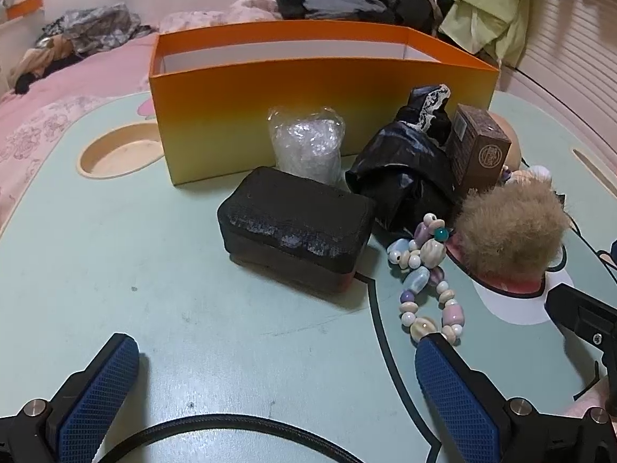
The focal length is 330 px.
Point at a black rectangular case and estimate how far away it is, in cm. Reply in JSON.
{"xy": [297, 226], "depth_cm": 11.9}
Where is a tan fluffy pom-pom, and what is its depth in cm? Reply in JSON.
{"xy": [510, 231], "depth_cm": 11.6}
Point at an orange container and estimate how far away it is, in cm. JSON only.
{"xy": [233, 101], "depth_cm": 15.3}
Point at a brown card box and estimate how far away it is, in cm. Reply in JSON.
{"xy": [478, 151], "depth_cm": 12.5}
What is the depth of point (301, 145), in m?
0.156
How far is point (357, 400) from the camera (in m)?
0.101
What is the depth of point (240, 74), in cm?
14.4
